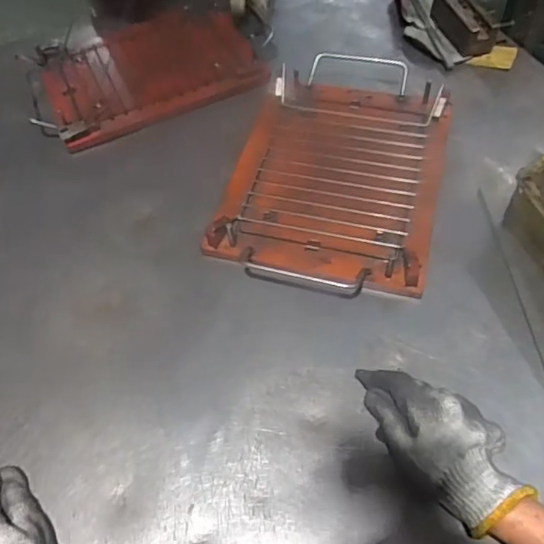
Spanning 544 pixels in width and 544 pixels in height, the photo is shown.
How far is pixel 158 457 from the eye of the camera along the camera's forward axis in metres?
0.495

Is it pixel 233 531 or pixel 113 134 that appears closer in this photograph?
pixel 233 531

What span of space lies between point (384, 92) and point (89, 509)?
0.599m

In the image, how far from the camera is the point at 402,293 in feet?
1.859

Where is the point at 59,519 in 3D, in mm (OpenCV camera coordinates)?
(-185, 216, 471)

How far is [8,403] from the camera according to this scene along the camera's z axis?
536 millimetres

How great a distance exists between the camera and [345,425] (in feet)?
1.653

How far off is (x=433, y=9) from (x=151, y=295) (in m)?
0.621

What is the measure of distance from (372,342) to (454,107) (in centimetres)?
36.7

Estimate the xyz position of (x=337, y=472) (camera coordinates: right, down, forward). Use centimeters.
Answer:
(5.8, 17.9, 48.3)

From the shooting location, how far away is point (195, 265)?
598mm

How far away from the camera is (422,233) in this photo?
0.604m

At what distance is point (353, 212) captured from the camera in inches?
24.37

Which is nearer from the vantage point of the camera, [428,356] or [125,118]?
[428,356]

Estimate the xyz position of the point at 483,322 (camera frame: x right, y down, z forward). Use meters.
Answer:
(0.215, 0.051, 0.551)

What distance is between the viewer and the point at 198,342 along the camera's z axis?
21.69 inches

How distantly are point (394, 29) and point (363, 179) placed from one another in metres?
0.343

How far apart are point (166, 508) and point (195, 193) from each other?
35.2cm

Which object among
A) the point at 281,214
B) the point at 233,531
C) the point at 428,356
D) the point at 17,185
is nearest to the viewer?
the point at 233,531

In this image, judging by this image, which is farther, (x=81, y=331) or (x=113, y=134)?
(x=113, y=134)

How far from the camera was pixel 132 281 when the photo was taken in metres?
0.595

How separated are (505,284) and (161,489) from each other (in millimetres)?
399

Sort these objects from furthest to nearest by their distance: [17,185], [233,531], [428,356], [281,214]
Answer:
1. [17,185]
2. [281,214]
3. [428,356]
4. [233,531]
